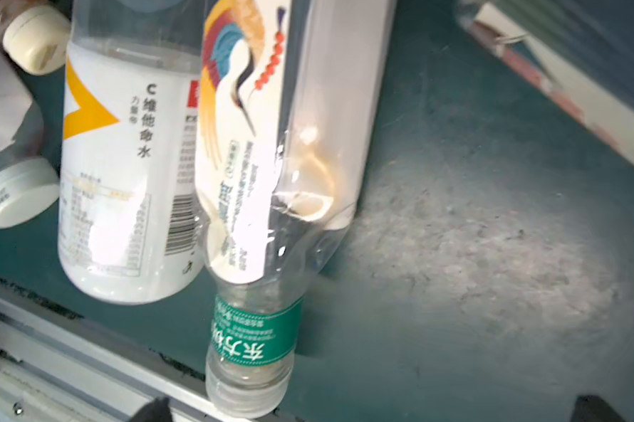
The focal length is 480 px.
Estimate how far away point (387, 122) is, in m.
0.21
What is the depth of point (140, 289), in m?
0.21
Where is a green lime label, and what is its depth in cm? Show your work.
Location: (252, 337)
Endpoints: (212, 330), (296, 333)
Size in pixels = √((296 − 212)² + (333 − 330)²) = 84 px
True size ≈ 3.6 cm
Distance from the camera = focal length × true size / size in pixels = 480 × 3.6 / 84 = 20.6 cm
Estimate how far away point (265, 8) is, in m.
0.15
